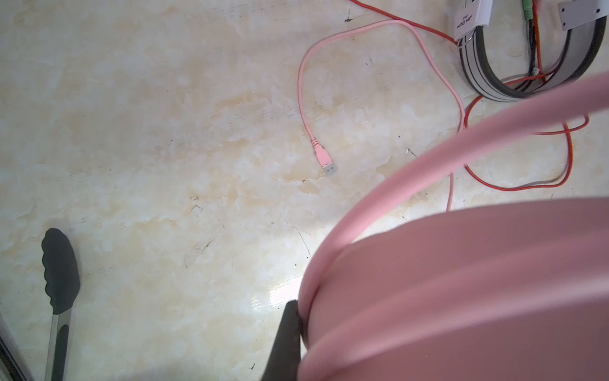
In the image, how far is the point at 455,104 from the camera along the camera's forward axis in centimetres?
30.7

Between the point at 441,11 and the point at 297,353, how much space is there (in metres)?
0.40

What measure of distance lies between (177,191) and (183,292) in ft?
0.40

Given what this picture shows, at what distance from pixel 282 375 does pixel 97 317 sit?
36.1 cm

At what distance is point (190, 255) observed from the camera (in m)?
0.30

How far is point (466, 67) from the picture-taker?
0.28 m

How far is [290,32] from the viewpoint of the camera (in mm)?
293

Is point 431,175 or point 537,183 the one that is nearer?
point 431,175

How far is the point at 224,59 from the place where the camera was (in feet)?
0.95

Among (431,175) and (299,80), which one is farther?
(299,80)

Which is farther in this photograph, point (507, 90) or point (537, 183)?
point (537, 183)

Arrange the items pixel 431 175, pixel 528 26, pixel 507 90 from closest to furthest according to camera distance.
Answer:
1. pixel 431 175
2. pixel 507 90
3. pixel 528 26

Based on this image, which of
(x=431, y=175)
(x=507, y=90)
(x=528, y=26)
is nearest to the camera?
(x=431, y=175)

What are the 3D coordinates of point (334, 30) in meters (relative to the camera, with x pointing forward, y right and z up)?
(0.296, 0.039, 0.198)

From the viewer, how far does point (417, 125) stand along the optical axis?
30.5cm

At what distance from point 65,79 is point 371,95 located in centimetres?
39.0

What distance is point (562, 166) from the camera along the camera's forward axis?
317 millimetres

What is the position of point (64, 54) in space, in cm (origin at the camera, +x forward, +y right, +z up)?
(28.0, -30.1, 15.9)

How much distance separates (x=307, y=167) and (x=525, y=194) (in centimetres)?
30.3

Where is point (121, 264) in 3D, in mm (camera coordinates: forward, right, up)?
(292, -233, -87)

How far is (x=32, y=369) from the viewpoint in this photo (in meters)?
0.29

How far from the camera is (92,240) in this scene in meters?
0.29

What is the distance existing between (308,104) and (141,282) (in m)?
0.30
